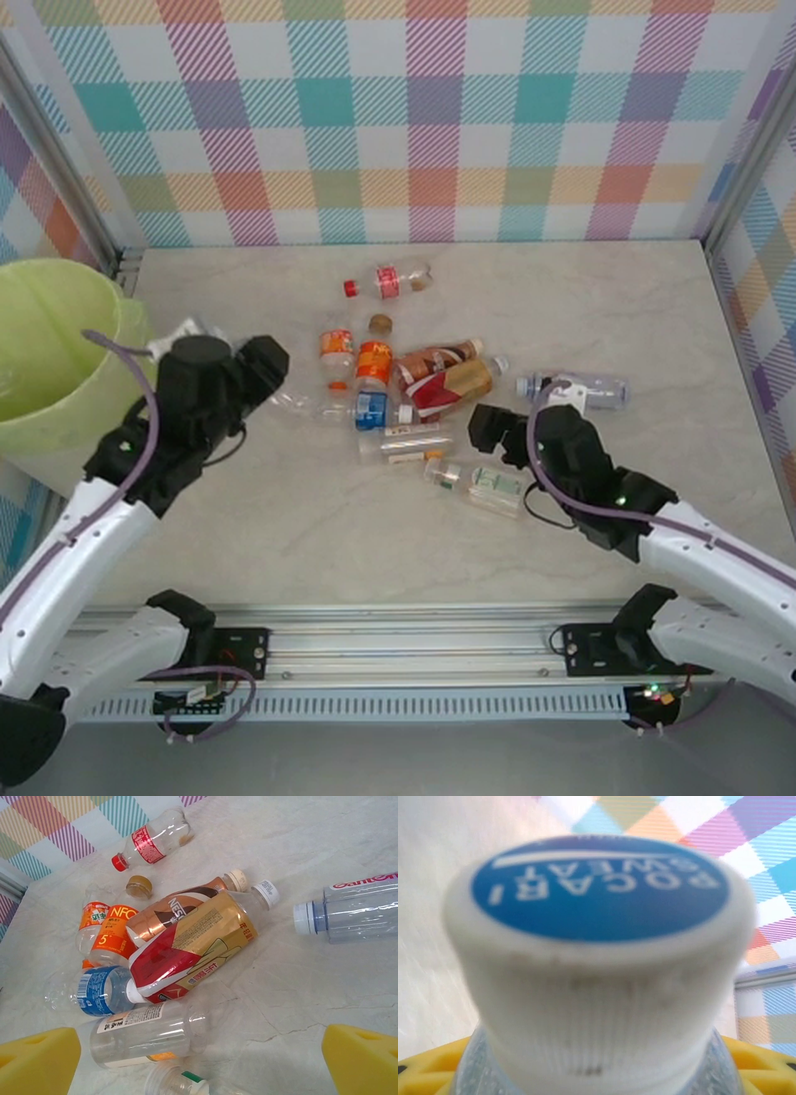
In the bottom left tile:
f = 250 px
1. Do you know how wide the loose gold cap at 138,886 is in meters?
0.040
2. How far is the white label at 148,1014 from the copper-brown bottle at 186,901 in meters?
0.141
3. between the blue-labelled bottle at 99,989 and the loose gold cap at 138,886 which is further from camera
loose gold cap
